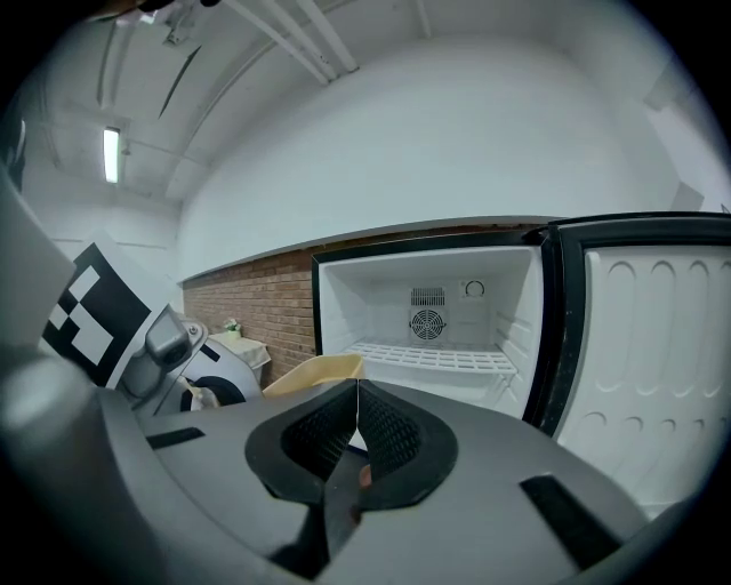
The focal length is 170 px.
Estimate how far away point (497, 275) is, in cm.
34.8
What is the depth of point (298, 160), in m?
0.90
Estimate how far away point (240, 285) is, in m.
1.40
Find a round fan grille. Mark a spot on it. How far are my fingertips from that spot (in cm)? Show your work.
Where the fingertips would meet: pixel (354, 373), depth ≈ 10.7 cm
Round fan grille: pixel (427, 323), depth ≈ 43.9 cm
Forward = object depth - fingertip depth = 43.9 - 10.7 = 33.2 cm
Right of the fingertips ≈ 17.4 cm
Down from the fingertips ≈ 3.0 cm
Total distance = sqrt(forward^2 + right^2 + down^2) = sqrt(33.2^2 + 17.4^2 + 3.0^2) = 37.6 cm
